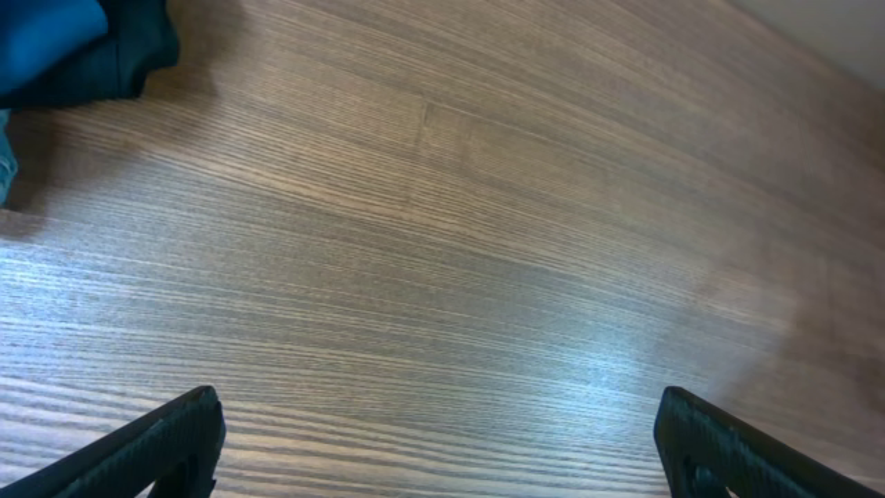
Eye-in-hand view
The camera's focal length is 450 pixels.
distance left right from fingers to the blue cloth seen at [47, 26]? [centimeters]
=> left 16.1 centimeters
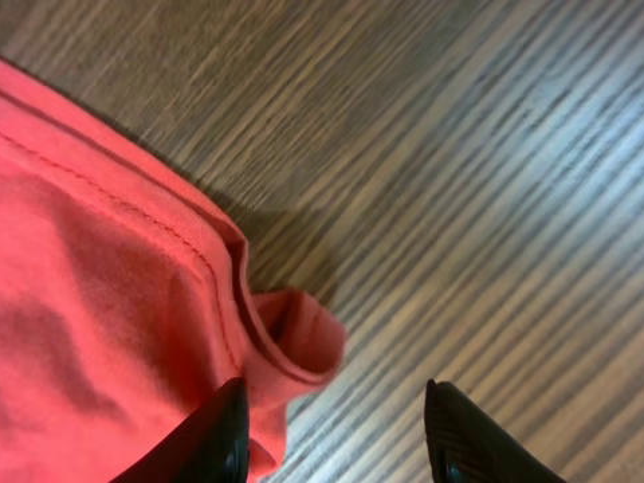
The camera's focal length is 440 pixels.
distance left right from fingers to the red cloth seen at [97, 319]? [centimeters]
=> left 6.9 centimeters
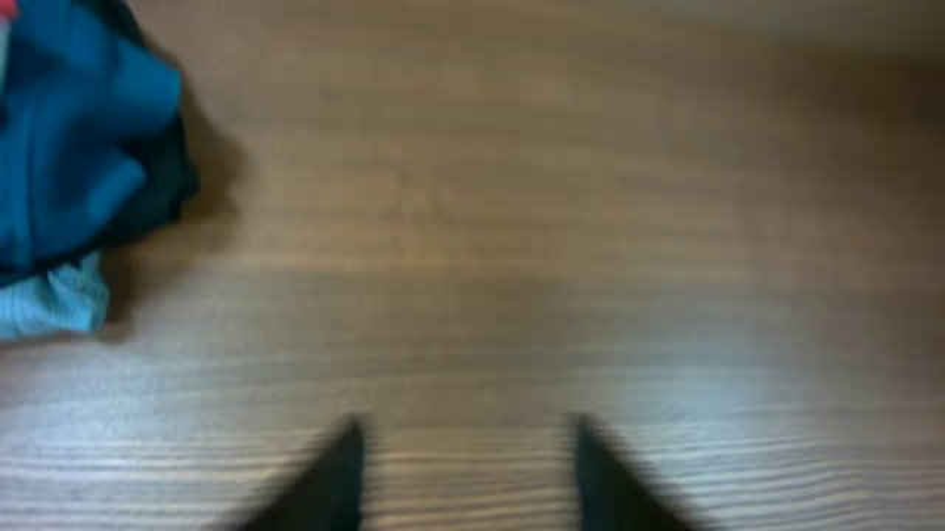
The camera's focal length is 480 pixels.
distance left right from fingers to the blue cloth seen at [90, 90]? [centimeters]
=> left 22.1 centimeters
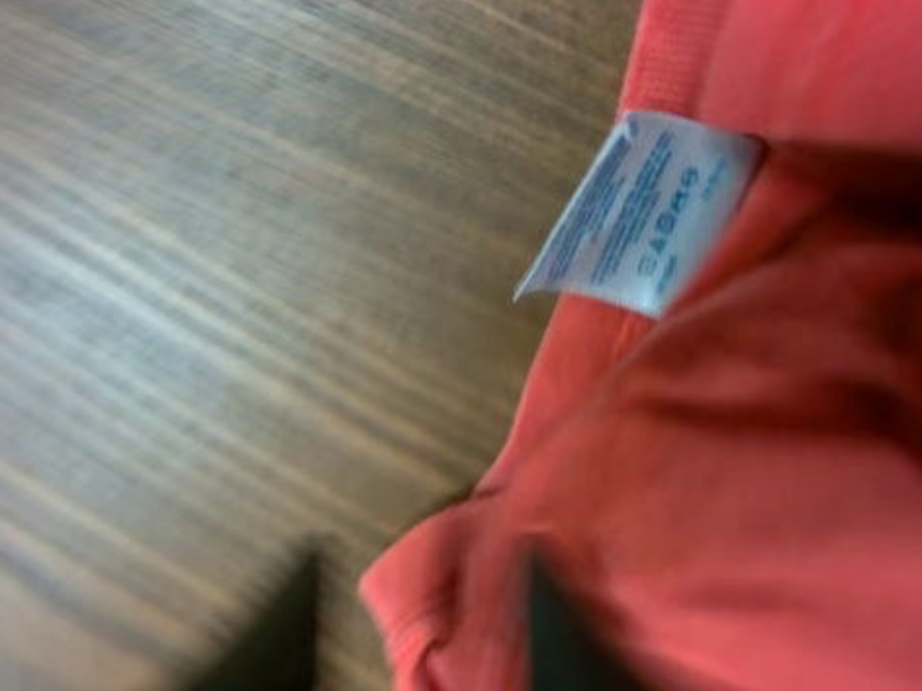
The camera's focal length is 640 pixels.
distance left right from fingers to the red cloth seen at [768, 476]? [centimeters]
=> right 6.3 centimeters
